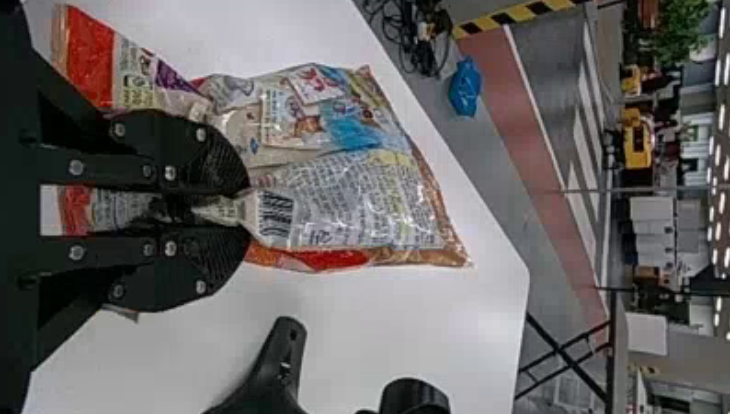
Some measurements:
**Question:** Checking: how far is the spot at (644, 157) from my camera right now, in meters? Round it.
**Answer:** 7.2 metres.

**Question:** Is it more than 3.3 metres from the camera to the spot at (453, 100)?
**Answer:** No.

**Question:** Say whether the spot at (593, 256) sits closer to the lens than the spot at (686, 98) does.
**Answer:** Yes.

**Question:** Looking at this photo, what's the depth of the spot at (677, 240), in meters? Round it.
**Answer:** 6.8 metres.

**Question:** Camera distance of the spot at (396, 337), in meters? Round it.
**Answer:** 0.6 metres.

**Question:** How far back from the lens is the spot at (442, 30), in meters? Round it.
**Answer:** 2.1 metres.

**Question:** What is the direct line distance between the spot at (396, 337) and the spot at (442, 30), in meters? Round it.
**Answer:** 1.9 metres.

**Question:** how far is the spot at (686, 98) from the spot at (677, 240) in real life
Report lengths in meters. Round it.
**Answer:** 3.2 metres.

